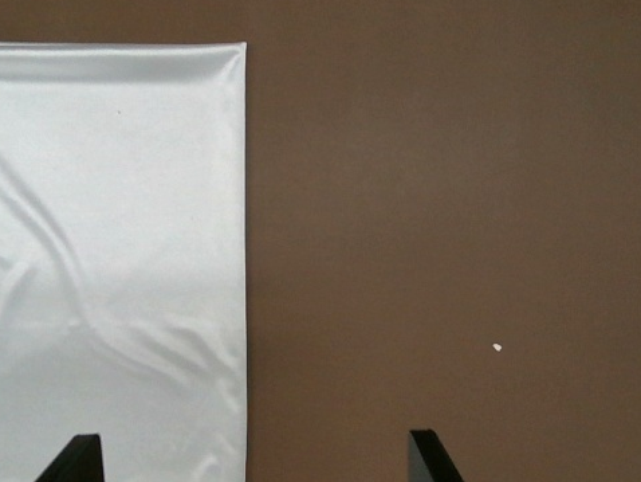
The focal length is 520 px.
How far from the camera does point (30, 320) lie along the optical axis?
1.974 ft

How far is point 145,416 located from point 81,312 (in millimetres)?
149

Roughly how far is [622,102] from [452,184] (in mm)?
218

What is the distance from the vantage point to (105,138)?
1.952 ft

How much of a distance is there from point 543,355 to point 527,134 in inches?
10.31

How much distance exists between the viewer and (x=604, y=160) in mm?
623

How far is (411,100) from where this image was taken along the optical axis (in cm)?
60.9

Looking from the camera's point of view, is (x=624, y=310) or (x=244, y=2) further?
(x=624, y=310)

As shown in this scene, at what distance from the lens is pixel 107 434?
0.613m

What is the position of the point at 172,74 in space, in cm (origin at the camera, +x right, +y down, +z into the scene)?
(-17.2, -19.2, 59.3)

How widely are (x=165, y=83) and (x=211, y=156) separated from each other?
3.88 inches

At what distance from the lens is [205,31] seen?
59.3 centimetres

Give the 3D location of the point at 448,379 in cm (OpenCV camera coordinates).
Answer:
(15.3, 16.6, 62.9)

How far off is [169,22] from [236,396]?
44.6 cm

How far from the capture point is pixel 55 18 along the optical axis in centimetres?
58.4

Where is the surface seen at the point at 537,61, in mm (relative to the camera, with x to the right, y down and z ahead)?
(249, -207, 613)

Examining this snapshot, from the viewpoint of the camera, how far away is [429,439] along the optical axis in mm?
140

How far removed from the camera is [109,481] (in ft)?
2.023

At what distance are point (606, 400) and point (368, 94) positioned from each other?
0.466 m
